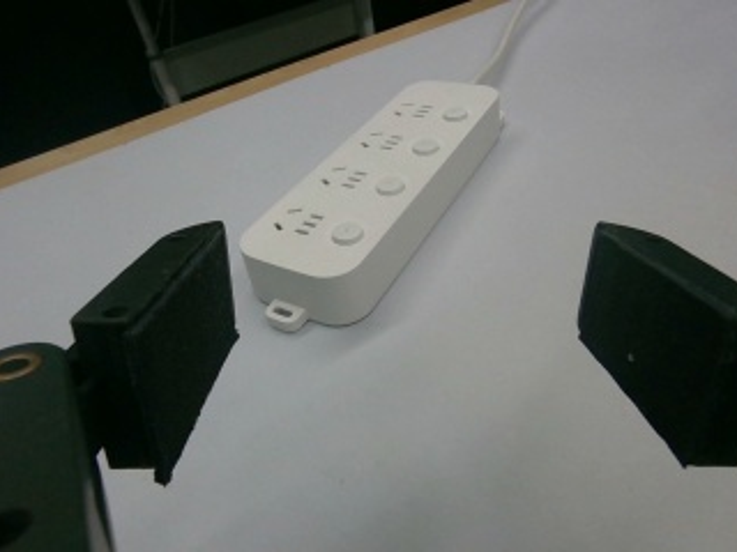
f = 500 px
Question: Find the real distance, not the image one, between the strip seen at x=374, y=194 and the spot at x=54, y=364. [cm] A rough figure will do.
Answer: 21 cm

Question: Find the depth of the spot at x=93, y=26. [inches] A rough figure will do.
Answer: 61 in

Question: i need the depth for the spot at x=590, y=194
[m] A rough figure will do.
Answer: 0.28 m

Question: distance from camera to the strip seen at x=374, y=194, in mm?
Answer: 261 mm

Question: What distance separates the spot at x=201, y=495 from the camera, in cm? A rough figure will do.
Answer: 18 cm

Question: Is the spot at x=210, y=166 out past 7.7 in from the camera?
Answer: yes

